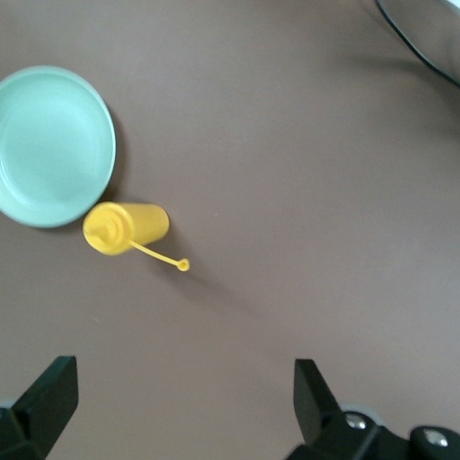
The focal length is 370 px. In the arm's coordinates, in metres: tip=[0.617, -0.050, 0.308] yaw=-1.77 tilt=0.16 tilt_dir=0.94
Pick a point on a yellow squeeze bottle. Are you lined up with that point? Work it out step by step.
Yellow squeeze bottle: pixel (116, 229)
Going straight down, the gripper lands at: (238, 267)
Offset right in the picture ≈ -0.098 m
Offset up in the picture ≈ 0.055 m
Picture right, in the arm's axes = (cos(yaw), sin(yaw)) = (cos(-1.77), sin(-1.77)) = (-0.198, -0.980)
Picture up, in the arm's axes = (-sin(yaw), cos(yaw)) = (0.980, -0.198)
Move = offset right × picture right + offset up × picture up = -0.098 × (-0.198, -0.980) + 0.055 × (0.980, -0.198) = (0.073, 0.085) m
New position = tip + move = (0.617, -0.050) + (0.073, 0.085) = (0.690, 0.035) m
Distance to move = √(0.073² + 0.085²) = 0.112 m
Lined up (within 0.02 m)? 0.112 ≥ 0.02, so no
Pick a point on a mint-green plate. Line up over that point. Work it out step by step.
Mint-green plate: pixel (43, 136)
Going straight down, the gripper lands at: (238, 267)
Offset right in the picture ≈ -0.258 m
Offset up in the picture ≈ 0.173 m
Picture right, in the arm's axes = (cos(yaw), sin(yaw)) = (cos(-1.77), sin(-1.77)) = (-0.198, -0.980)
Picture up, in the arm's axes = (-sin(yaw), cos(yaw)) = (0.980, -0.198)
Move = offset right × picture right + offset up × picture up = -0.258 × (-0.198, -0.980) + 0.173 × (0.980, -0.198) = (0.221, 0.219) m
New position = tip + move = (0.617, -0.050) + (0.221, 0.219) = (0.838, 0.169) m
Distance to move = √(0.221² + 0.219²) = 0.311 m
Lined up already (within 0.02 m)? 0.311 ≥ 0.02, so no
